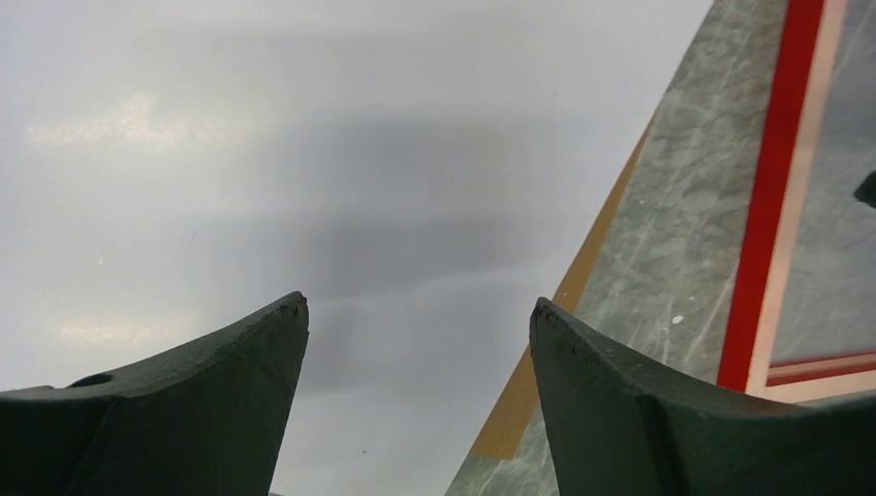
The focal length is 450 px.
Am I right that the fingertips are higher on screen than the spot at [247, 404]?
Yes.
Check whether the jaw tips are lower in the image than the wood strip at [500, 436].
No.
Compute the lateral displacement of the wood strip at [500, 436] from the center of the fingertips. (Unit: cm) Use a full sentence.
To line the gripper up with the wood strip at [500, 436], it needs to move 4.2 centimeters to the right.
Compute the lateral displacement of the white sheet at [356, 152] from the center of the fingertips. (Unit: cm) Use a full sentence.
To line the gripper up with the white sheet at [356, 152], it needs to move 2.9 centimeters to the left.
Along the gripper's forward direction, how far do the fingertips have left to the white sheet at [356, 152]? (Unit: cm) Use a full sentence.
Depth-wise, along the approach, the white sheet at [356, 152] lies in front of the fingers by 7.3 centimeters.
